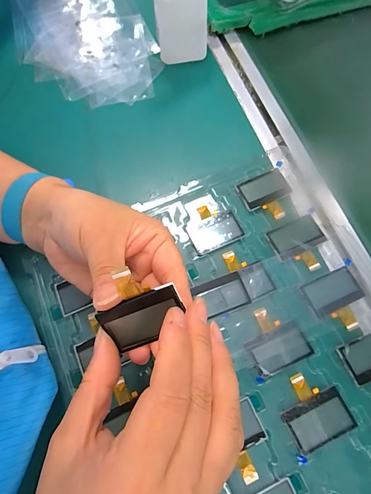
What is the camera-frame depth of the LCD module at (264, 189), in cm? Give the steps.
Edges: (243, 199), (286, 180)
Real span parallel to the image plane ≈ 4.5 cm
Span in pixels = sqrt((286 - 243)^2 + (199 - 180)^2) = 47 px
Focal length ≈ 320 px
Depth = focal length * real span / span in pixels = 320 * 4.5 / 47 = 30.6 cm
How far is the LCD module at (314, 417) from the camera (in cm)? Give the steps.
Edges: (292, 434), (345, 404)
Real span parallel to the image plane ≈ 4.5 cm
Span in pixels = sqrt((345 - 292)^2 + (434 - 404)^2) = 61 px
Depth = focal length * real span / span in pixels = 320 * 4.5 / 61 = 23.6 cm
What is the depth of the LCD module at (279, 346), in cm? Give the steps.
Edges: (254, 361), (304, 334)
Real span parallel to the image plane ≈ 4.5 cm
Span in pixels = sqrt((304 - 254)^2 + (361 - 334)^2) = 57 px
Depth = focal length * real span / span in pixels = 320 * 4.5 / 57 = 25.3 cm
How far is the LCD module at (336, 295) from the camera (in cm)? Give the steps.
Edges: (309, 304), (356, 281)
Real span parallel to the image plane ≈ 4.3 cm
Span in pixels = sqrt((356 - 309)^2 + (304 - 281)^2) = 52 px
Depth = focal length * real span / span in pixels = 320 * 4.3 / 52 = 26.5 cm
